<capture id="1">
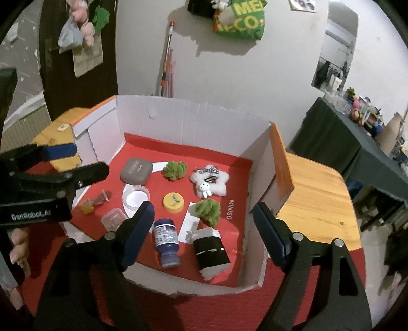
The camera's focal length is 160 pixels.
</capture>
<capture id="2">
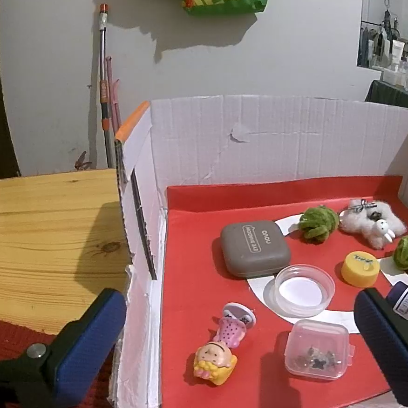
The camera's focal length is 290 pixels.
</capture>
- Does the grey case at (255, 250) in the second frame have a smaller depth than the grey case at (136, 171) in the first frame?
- yes
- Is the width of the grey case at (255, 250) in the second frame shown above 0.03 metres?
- yes
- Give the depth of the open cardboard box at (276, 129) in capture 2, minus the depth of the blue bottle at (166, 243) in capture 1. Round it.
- 0.10 metres
